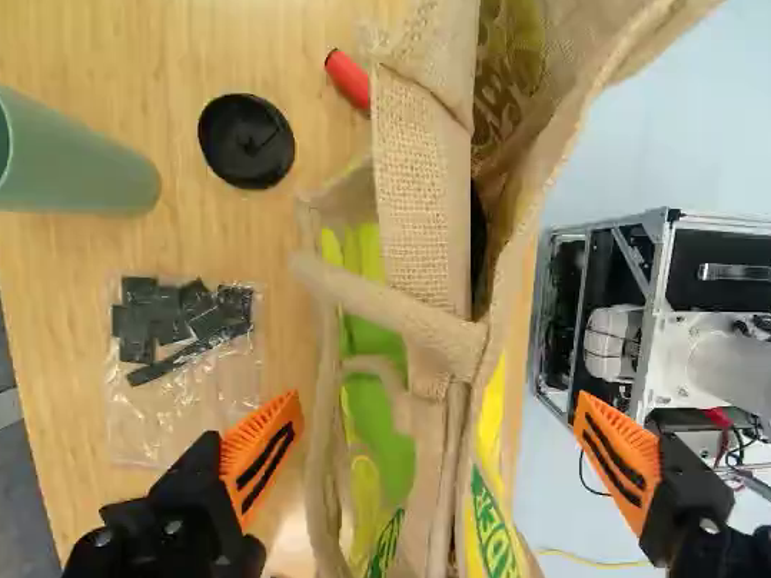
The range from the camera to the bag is twelve centimetres.
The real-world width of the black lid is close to nine centimetres.
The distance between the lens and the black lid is thirty-four centimetres.
